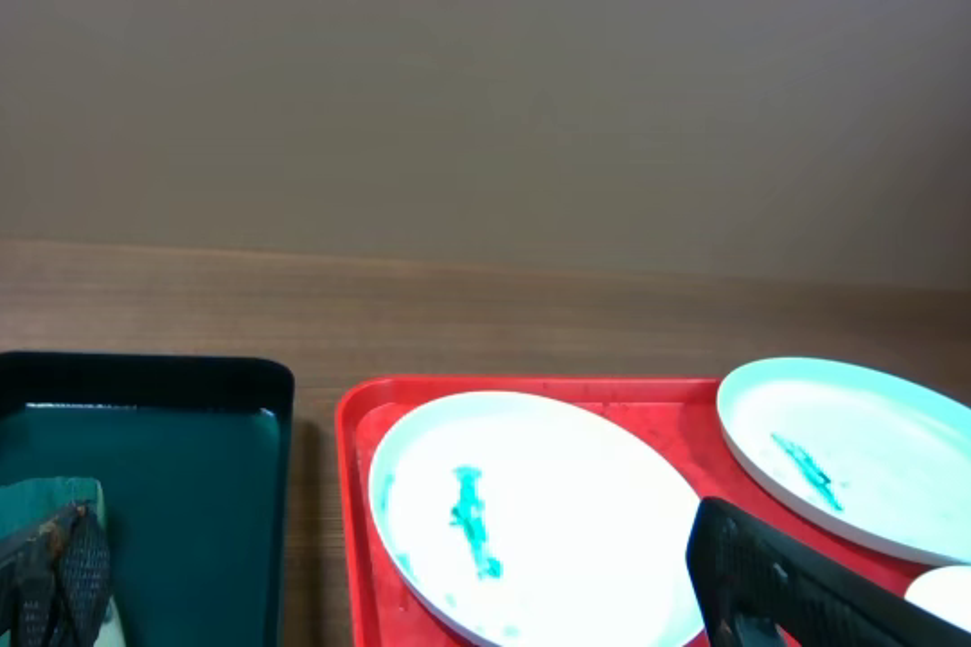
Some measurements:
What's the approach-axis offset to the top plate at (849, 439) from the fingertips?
0.26m
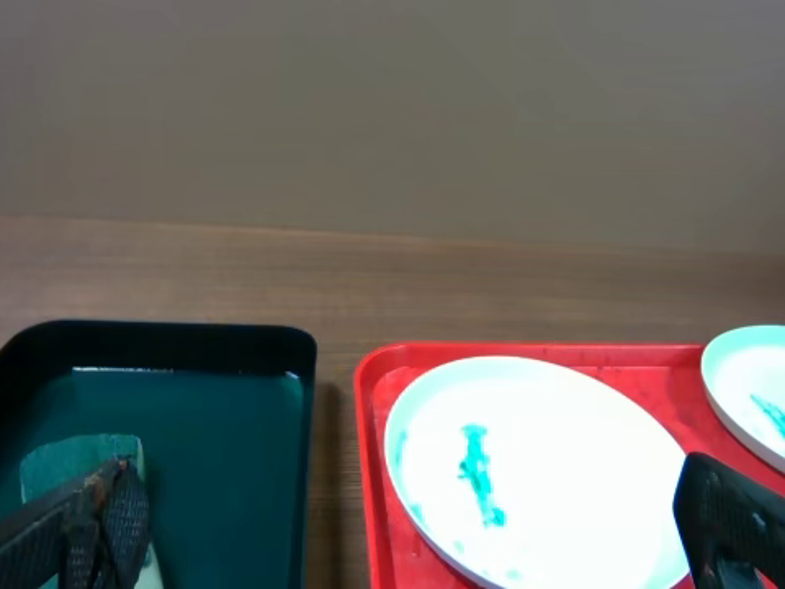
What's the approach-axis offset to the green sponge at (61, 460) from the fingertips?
0.12m
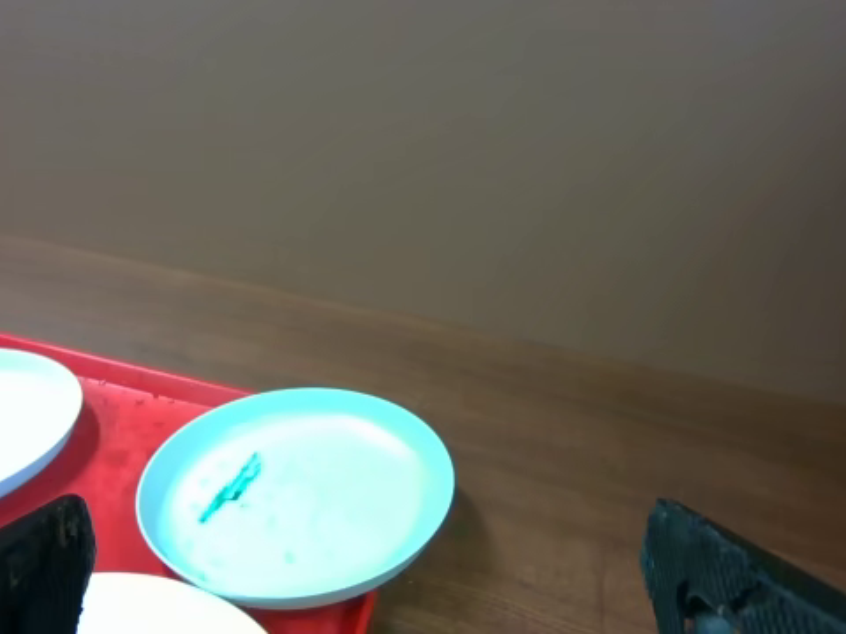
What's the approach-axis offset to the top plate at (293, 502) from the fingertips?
0.19m
